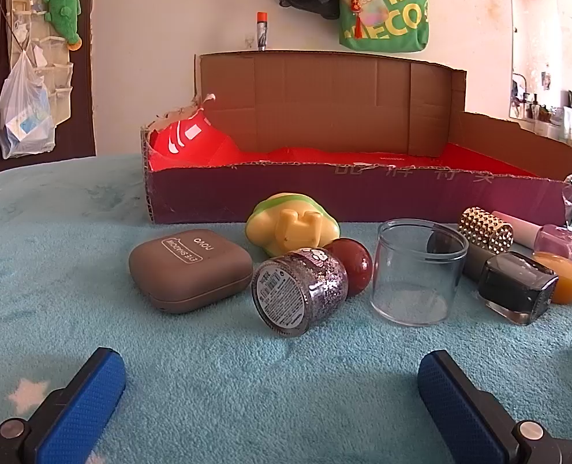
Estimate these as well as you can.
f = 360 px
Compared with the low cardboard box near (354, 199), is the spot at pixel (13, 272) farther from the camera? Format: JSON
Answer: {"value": false}
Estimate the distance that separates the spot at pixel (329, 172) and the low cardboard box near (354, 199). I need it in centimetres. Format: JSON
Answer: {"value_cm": 2.7}
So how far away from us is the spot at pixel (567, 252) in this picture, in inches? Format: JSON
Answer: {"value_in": 7.0}
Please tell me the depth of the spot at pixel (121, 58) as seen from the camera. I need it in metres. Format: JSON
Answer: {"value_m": 1.194}
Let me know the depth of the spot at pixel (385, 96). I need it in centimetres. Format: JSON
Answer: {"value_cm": 45.1}
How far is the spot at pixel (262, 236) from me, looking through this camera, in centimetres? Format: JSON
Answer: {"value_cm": 17.5}
